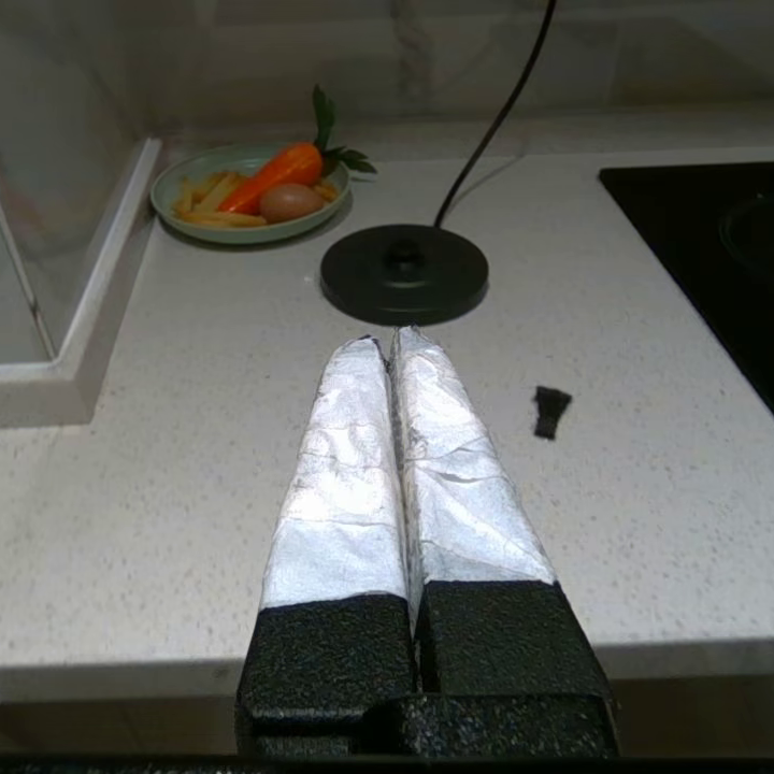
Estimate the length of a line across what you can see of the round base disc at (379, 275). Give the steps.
Real size ~ 14.0 cm
Opposite edges: (320, 275), (487, 275)
Size in the image = 487 - 320 = 167 px
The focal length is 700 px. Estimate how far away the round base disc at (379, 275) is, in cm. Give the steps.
Distance = focal length * real size / size in the image = 700 * 14.0 / 167 = 58.7 cm
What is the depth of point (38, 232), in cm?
44.7
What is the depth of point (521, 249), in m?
0.630
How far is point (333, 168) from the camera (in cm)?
72.6
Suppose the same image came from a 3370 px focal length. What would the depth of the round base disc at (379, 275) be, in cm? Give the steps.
Distance = focal length * real size / size in the image = 3370 * 14.0 / 167 = 282.5 cm
